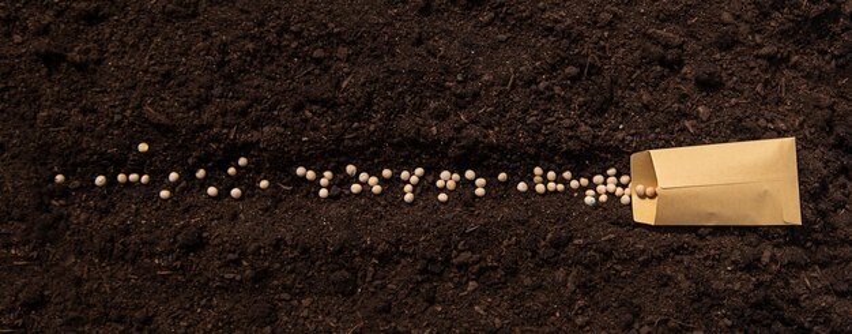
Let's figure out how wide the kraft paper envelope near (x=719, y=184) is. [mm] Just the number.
59
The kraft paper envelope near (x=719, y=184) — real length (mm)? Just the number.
125
